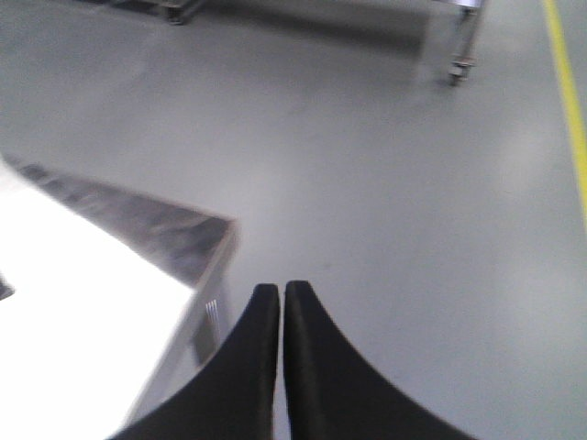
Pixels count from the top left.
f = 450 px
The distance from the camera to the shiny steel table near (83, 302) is 40.3 centimetres.
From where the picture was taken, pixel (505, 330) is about 119.1 centimetres away.
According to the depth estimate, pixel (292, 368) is 9.4 centimetres from the camera.
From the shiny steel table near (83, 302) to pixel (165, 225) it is 10.3 centimetres.
